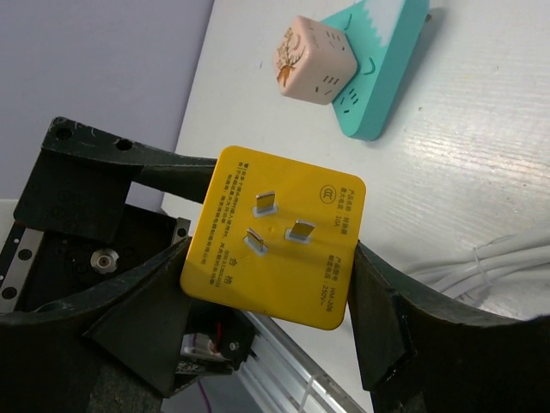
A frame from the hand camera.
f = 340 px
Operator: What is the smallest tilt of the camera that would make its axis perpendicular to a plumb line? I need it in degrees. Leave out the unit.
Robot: 40
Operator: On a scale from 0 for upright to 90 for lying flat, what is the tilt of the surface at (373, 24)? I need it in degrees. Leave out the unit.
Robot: 82
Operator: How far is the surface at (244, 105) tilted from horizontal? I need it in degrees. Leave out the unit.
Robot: 0
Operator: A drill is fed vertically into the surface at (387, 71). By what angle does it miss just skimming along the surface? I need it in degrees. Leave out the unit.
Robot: 11
